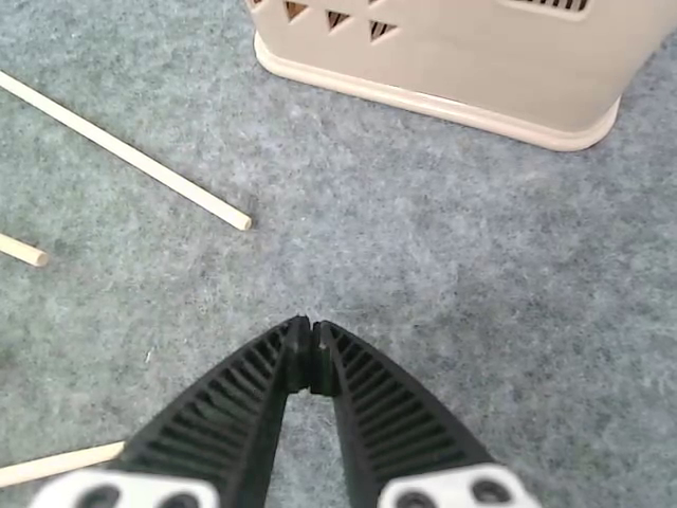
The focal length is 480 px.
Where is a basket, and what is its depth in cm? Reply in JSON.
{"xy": [455, 74], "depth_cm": 16.5}
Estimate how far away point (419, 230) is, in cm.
17.1
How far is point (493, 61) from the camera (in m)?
0.153
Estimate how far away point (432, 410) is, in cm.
9.0
